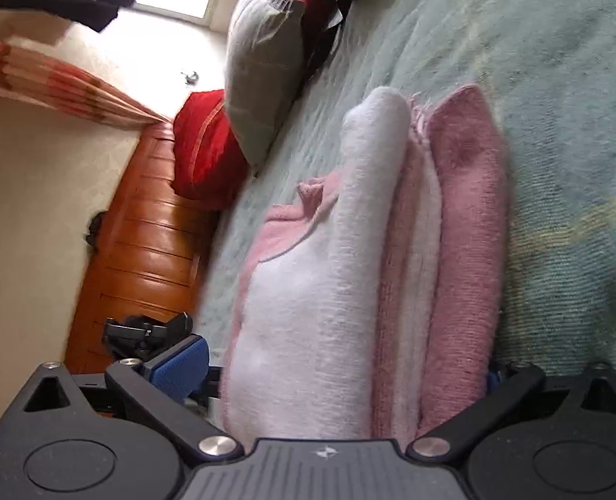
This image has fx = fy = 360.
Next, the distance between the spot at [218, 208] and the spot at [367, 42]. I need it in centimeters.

About 112.4 cm, straight-line.

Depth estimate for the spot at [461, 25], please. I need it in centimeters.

It's 17.8 cm away.

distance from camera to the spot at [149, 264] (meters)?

1.484 m or so.

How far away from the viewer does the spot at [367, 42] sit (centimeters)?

That's 34.7 cm.

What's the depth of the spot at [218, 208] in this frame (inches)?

Depth: 54.8 in.

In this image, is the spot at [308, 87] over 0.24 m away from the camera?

yep

